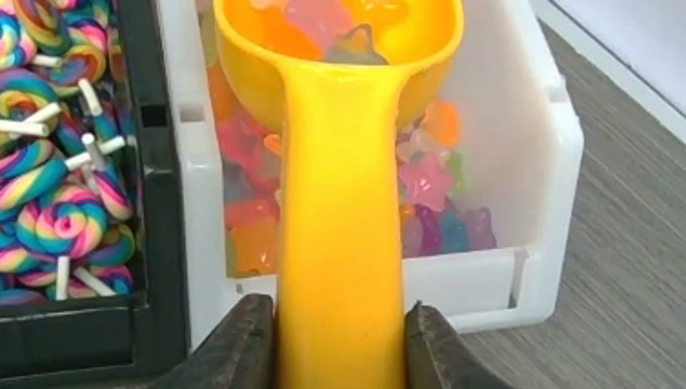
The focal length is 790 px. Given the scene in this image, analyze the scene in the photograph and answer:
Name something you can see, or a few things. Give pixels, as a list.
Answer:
- orange scoop (337,55)

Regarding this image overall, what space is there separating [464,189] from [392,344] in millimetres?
157

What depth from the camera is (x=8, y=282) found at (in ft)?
0.80

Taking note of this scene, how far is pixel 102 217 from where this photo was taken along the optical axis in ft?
0.79

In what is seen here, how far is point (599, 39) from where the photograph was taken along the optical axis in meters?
0.38

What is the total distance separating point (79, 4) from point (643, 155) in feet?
0.78

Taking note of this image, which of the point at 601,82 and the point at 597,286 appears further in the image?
the point at 601,82

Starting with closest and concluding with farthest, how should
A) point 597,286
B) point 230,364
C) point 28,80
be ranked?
point 230,364 < point 28,80 < point 597,286

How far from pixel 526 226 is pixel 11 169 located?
158mm

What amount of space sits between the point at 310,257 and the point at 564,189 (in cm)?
13.1

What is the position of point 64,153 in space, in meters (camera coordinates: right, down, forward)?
(-0.089, -0.013, 0.254)

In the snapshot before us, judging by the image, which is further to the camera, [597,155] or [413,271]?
[597,155]

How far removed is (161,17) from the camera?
0.23 m

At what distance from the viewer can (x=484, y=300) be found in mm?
252

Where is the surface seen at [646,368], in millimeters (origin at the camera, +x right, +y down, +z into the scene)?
(116, 67, 296)

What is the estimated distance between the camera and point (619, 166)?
0.34m

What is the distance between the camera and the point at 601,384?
0.29 metres

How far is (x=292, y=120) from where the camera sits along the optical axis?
15.6 cm
